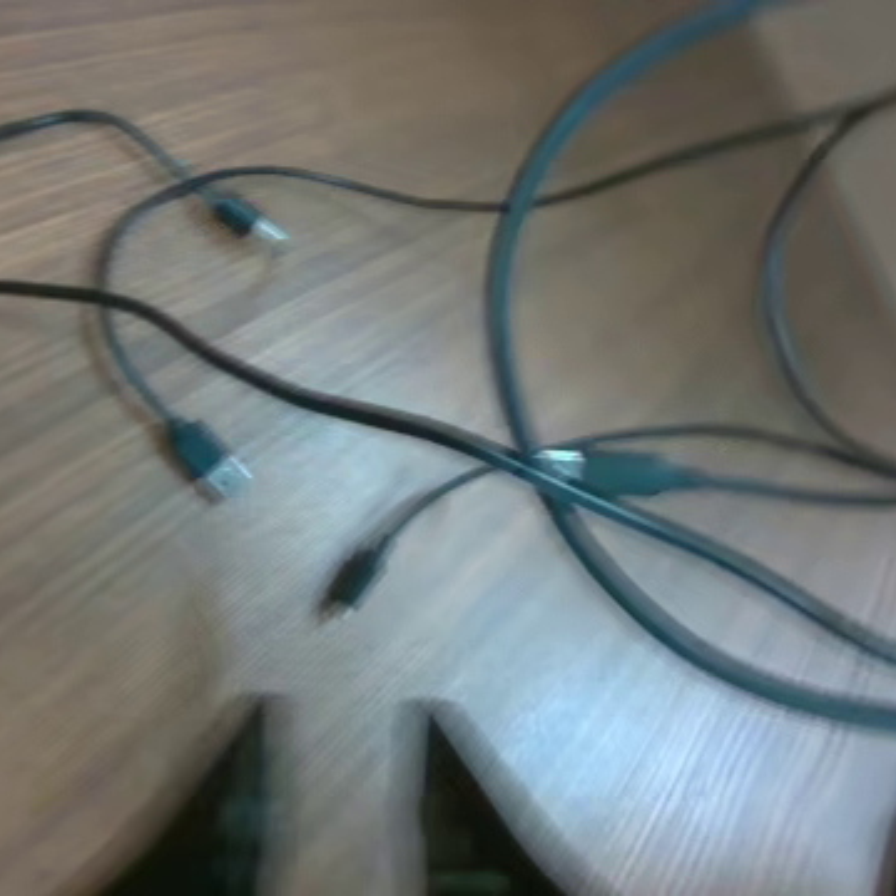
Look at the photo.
(1) What about the small plug at x=210, y=464, within 500 mm of the jaw tips? Write 1 for yes and 0 for no.
Solution: 1
